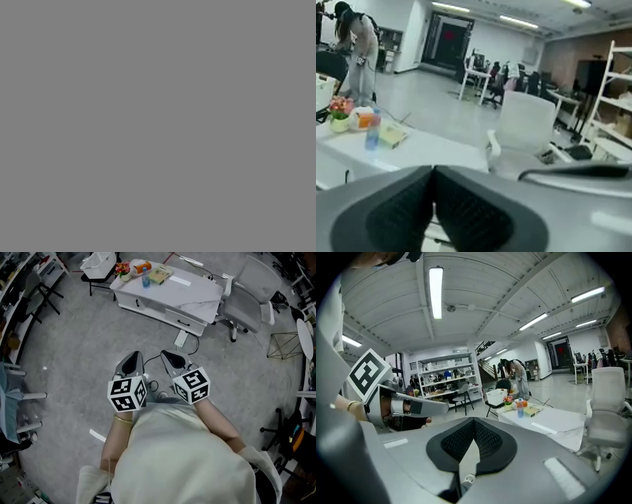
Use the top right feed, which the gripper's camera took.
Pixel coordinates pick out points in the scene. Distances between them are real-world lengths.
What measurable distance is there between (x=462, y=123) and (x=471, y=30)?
3278mm

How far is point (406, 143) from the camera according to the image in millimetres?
1025

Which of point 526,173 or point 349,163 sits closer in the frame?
point 526,173

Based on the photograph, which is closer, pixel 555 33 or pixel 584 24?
pixel 584 24

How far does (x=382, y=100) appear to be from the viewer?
8.423ft

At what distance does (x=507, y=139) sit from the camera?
1.372m

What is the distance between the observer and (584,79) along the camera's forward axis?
12.301 ft

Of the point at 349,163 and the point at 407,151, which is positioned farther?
the point at 407,151

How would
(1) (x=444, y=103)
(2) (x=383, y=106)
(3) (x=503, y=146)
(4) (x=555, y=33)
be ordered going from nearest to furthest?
(3) (x=503, y=146) < (2) (x=383, y=106) < (1) (x=444, y=103) < (4) (x=555, y=33)

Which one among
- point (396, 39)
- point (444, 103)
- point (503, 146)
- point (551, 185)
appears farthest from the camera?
point (396, 39)

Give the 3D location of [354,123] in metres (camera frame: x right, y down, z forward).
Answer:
(-0.740, 0.016, 0.967)

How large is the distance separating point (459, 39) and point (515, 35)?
1.717 meters

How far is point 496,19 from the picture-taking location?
4.671 meters

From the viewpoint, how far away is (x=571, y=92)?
14.182 ft

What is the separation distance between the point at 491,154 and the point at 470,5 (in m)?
4.874

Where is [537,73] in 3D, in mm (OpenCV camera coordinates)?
(1616, -1243, 4364)

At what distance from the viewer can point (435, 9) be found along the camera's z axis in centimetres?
439.0

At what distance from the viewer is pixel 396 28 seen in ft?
12.833

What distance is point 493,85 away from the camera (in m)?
4.236

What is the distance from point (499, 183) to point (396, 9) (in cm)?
519.8

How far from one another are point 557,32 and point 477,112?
3866 mm

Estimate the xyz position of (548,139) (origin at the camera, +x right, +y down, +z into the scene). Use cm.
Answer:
(58.3, 11.9, 143.1)

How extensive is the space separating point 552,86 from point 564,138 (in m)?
1.973
